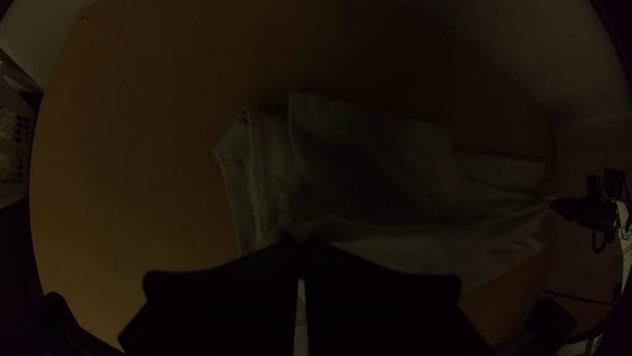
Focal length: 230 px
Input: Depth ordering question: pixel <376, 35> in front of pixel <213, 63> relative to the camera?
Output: no
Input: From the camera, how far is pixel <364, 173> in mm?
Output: Looks like 171 millimetres.
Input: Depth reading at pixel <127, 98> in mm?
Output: Estimated at 173 millimetres.
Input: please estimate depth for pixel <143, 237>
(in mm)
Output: About 168 millimetres.
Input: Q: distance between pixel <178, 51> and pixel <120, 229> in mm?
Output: It comes to 191 millimetres.
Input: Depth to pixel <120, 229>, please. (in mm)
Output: Pixel <120, 229> sits about 163 millimetres away.
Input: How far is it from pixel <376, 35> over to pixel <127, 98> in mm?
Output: Roughly 298 millimetres in a straight line.
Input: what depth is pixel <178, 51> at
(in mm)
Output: The camera is 187 millimetres from pixel <178, 51>.
